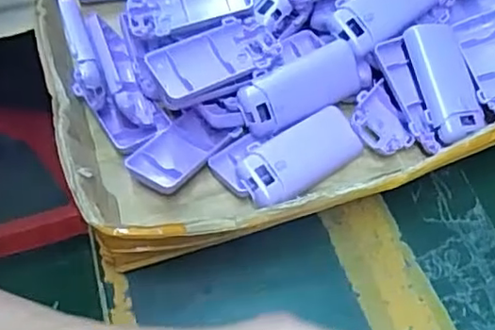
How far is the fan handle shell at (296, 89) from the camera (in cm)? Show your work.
Opposite edges: (243, 117), (363, 58)
Real size ≈ 9.8 cm
Apparent size = sqrt((363 - 243)^2 + (117 - 58)^2) = 134 px
Focal length ≈ 590 px
Depth = focal length * real size / apparent size = 590 * 9.8 / 134 = 43.1 cm
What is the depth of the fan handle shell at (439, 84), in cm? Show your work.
Opposite edges: (424, 23), (464, 139)
Real size ≈ 9.1 cm
Apparent size = sqrt((464 - 424)^2 + (139 - 23)^2) = 123 px
Depth = focal length * real size / apparent size = 590 * 9.1 / 123 = 43.7 cm
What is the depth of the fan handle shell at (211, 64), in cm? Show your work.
Opposite edges: (154, 87), (277, 40)
Real size ≈ 9.4 cm
Apparent size = sqrt((277 - 154)^2 + (87 - 40)^2) = 132 px
Depth = focal length * real size / apparent size = 590 * 9.4 / 132 = 42.0 cm
